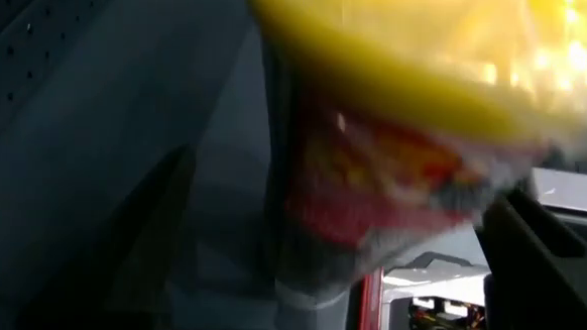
[request] Of point (281,318) and point (252,171), is the latter farther from the camera?
A) No B) Yes
[reply] B
[request] Give me the depth of point (525,237).
A) 0.04 meters B) 0.09 meters
[reply] B
[request] What's the as-the-crow-flies distance from point (281,318) to point (46,267)?
A) 0.29 meters B) 0.08 meters C) 0.16 meters
[reply] C
[request] which one closer to camera, point (129,170) or point (46,267)?
A) point (129,170) B) point (46,267)
[reply] B
[request] distance from camera to point (34,241)?
A) 0.12 meters B) 0.44 meters C) 0.23 meters
[reply] C
